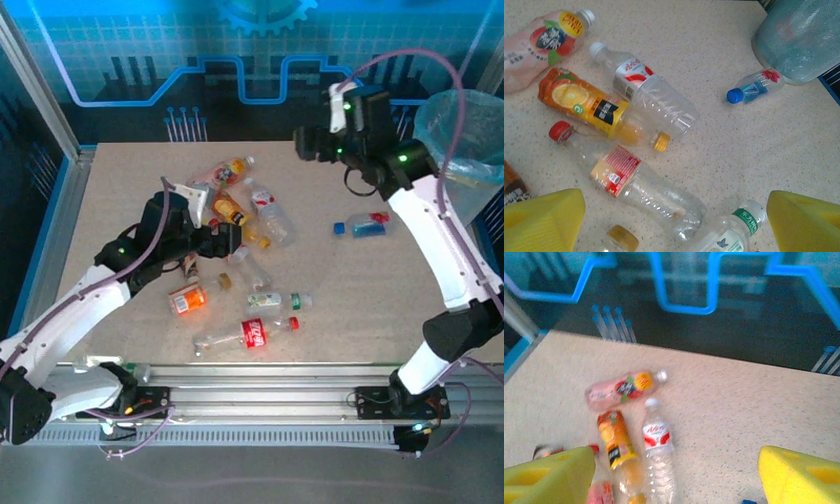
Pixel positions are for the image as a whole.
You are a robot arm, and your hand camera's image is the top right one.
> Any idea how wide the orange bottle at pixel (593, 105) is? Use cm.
5 cm.
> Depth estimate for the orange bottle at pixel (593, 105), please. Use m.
0.29 m.
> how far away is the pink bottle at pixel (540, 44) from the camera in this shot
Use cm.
32 cm.
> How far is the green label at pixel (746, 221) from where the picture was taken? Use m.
0.30 m.
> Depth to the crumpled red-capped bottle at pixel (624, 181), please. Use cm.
26 cm.
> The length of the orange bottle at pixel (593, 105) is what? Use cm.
20 cm.
